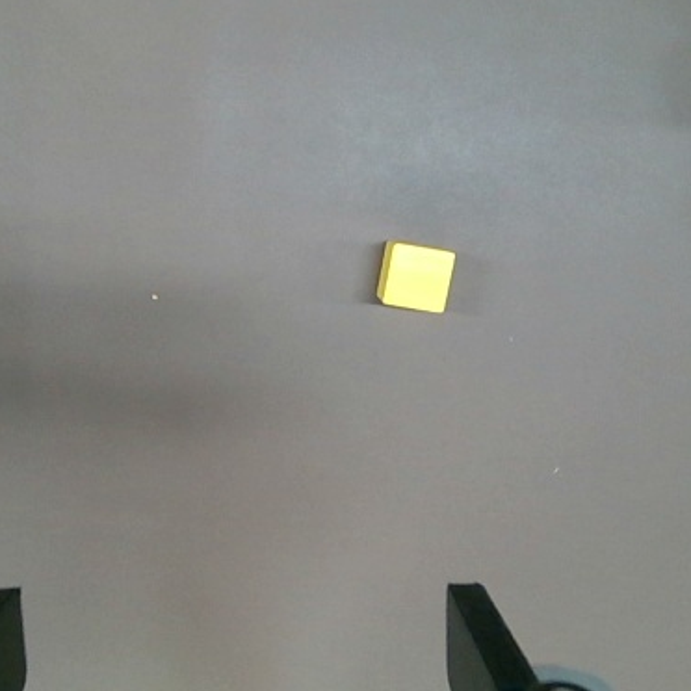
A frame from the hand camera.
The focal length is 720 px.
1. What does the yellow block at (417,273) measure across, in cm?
That'd be about 5.3 cm.
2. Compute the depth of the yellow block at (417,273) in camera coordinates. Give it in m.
Its depth is about 0.572 m.
